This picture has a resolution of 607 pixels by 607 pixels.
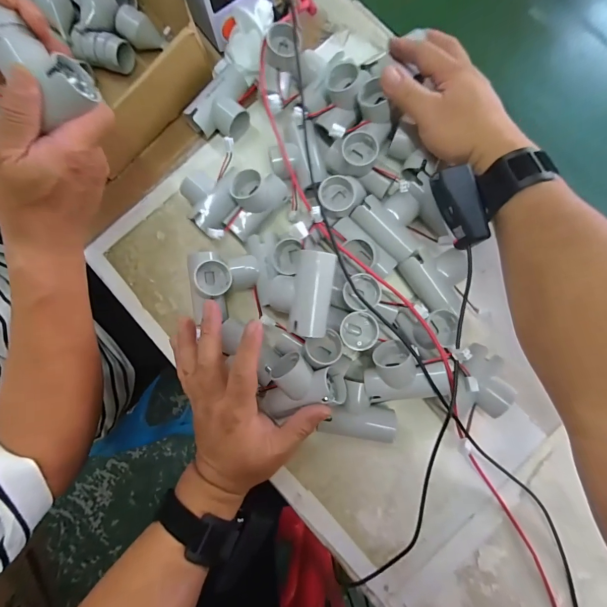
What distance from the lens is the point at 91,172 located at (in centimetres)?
26.9

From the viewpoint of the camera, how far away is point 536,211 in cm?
25.6

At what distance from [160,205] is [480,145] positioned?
1.091 ft

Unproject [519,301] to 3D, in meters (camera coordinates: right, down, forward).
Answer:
(0.177, -0.002, 0.272)

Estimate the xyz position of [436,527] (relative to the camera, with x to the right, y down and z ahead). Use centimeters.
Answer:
(13.3, 22.4, 33.1)

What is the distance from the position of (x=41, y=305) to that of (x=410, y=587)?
43.3 cm

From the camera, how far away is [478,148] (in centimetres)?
29.1

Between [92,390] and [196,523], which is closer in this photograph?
[196,523]

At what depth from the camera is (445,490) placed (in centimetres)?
33.5

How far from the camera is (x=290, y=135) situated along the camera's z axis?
368 mm

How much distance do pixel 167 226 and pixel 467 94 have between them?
0.324 m

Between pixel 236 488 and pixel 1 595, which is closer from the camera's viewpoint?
pixel 236 488

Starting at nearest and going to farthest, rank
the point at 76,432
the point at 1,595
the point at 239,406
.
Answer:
the point at 239,406 < the point at 76,432 < the point at 1,595

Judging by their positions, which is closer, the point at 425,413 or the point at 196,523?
the point at 196,523

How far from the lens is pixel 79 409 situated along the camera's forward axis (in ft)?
1.018

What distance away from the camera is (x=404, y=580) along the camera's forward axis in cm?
32.7

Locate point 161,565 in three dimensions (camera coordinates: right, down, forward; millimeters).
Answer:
(-115, 212, 267)

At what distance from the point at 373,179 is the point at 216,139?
19.0 centimetres

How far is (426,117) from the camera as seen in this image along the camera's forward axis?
0.305 meters

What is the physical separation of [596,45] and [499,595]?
70.6cm

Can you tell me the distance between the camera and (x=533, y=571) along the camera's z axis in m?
0.322

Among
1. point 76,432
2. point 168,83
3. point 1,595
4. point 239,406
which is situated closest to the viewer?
point 239,406

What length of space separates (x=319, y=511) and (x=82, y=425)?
0.816 ft
